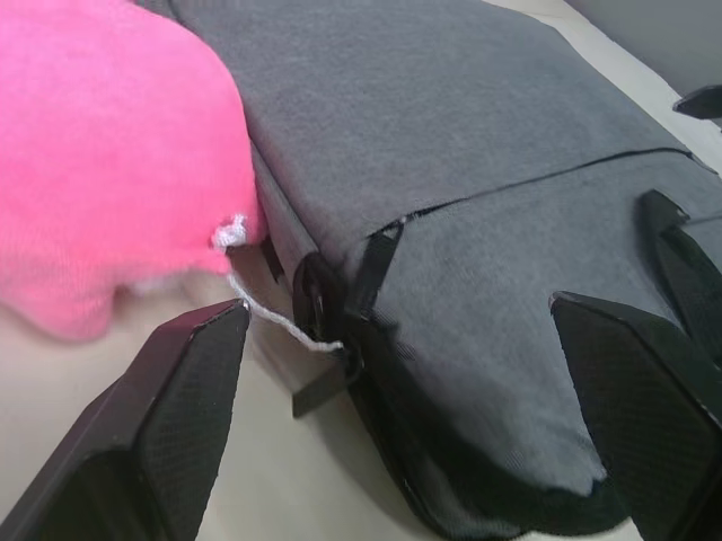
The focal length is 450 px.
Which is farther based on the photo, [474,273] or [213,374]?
[474,273]

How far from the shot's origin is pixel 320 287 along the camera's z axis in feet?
0.420

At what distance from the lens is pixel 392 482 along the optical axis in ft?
0.467

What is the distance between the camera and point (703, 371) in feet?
0.210

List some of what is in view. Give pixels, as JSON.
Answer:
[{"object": "white thread", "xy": [278, 320]}]

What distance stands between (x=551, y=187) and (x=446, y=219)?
51 mm

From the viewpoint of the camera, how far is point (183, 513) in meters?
0.067

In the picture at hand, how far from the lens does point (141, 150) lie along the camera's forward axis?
0.407ft

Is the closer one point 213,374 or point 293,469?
point 213,374

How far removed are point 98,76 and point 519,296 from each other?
0.449 feet

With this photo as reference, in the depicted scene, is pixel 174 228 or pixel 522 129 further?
pixel 522 129

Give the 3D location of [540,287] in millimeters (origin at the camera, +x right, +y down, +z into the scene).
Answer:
(56, 6, 139)

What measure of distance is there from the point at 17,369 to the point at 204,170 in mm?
75

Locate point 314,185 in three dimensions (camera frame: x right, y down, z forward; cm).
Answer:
(-1.5, -2.7, 14.6)

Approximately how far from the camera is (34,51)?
0.376 feet

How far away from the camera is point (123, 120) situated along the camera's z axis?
0.123 meters

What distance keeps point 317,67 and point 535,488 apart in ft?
0.547

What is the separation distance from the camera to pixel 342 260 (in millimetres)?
132
